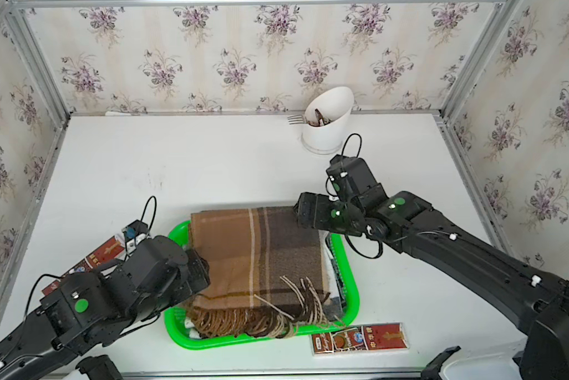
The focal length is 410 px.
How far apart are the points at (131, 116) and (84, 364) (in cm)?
75.8
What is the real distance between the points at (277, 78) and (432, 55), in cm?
43.6
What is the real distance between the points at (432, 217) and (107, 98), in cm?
97.6
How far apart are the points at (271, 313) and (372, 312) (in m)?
0.255
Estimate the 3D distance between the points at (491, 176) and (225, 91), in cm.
77.1
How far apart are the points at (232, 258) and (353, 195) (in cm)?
30.0
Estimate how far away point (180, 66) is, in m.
1.153
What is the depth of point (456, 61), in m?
1.151
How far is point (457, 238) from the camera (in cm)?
52.6
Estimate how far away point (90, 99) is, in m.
1.229
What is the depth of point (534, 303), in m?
0.436
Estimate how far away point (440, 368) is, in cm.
65.2
